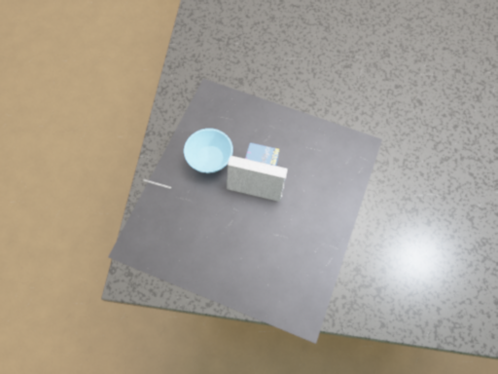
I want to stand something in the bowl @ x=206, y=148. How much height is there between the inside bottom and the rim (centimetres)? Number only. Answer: 3.7
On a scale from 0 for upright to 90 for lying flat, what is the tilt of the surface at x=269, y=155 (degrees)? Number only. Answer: 90
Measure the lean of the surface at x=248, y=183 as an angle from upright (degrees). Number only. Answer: 15
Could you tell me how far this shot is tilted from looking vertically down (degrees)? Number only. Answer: 23
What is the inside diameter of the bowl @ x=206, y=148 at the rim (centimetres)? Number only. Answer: 9.9
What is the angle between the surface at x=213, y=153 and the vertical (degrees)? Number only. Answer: 89
